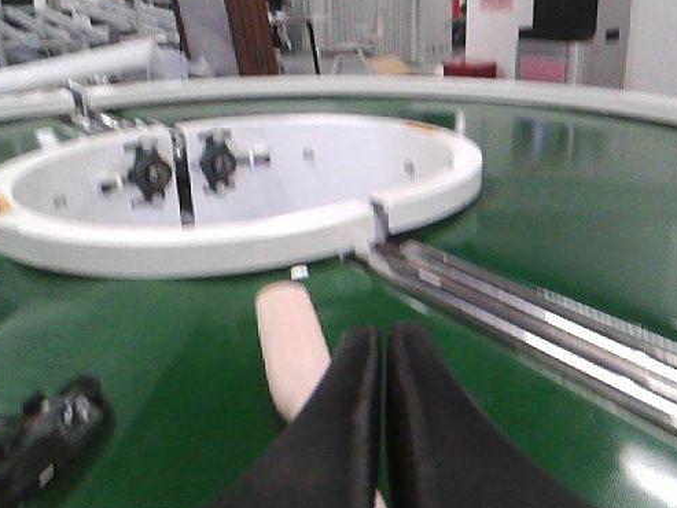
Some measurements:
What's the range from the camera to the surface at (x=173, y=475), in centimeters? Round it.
Maybe 40 centimeters.

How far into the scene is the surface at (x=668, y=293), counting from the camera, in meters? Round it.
Maybe 0.59 meters.

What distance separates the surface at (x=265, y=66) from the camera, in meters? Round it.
Its depth is about 2.08 meters.

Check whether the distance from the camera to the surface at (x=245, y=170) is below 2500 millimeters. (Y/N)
Y.

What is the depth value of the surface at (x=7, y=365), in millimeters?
Approximately 522 millimeters.

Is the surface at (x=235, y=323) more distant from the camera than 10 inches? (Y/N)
Y.

